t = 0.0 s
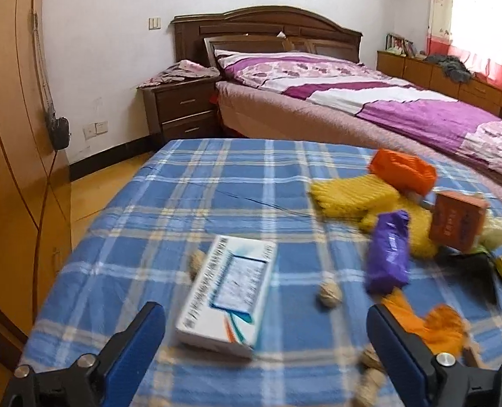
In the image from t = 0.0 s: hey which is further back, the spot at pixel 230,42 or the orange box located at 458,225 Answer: spot at pixel 230,42
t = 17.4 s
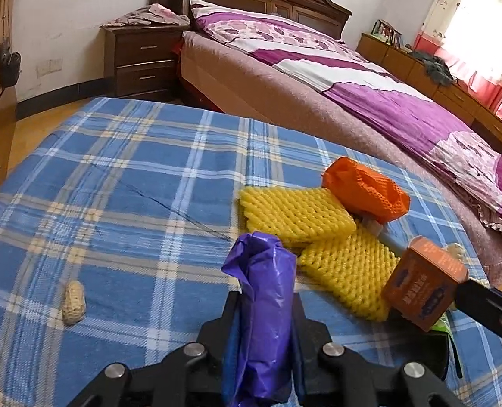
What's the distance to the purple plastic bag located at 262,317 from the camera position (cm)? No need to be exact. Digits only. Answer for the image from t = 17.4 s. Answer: 9
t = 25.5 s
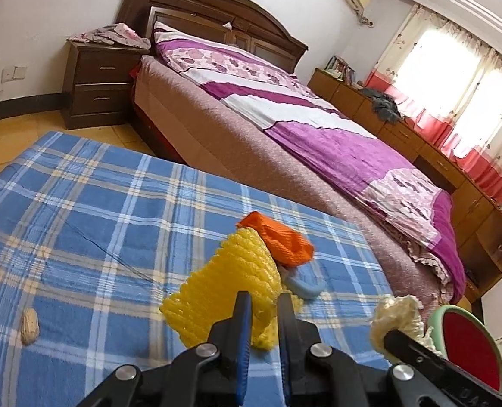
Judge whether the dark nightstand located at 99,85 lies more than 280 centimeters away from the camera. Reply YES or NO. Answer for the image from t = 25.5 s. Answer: NO
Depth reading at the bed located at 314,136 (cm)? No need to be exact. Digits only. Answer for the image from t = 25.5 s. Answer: 99
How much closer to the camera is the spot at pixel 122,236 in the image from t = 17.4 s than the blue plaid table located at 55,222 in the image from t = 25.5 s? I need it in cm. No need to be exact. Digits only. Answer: 4
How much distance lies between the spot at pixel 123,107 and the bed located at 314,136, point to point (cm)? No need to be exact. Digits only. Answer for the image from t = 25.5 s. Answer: 120
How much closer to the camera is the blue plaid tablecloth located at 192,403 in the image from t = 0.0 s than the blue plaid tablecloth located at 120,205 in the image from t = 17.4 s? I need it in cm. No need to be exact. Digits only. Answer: 7
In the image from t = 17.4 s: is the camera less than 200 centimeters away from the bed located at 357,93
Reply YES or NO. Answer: YES
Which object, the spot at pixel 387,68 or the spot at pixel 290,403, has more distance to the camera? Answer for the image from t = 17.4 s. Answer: spot at pixel 387,68
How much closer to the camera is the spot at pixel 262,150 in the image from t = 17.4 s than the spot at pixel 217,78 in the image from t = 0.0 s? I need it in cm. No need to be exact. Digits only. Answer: 131
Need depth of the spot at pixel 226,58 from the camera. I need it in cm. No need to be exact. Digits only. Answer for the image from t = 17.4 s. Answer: 111
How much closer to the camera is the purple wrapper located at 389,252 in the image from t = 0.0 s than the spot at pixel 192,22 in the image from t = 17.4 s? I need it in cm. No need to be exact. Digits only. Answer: 119
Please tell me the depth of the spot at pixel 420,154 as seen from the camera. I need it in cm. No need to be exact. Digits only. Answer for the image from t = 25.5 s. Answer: 254
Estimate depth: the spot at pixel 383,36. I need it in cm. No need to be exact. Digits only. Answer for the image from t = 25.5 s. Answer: 278
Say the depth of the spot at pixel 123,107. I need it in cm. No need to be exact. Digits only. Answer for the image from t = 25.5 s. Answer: 146
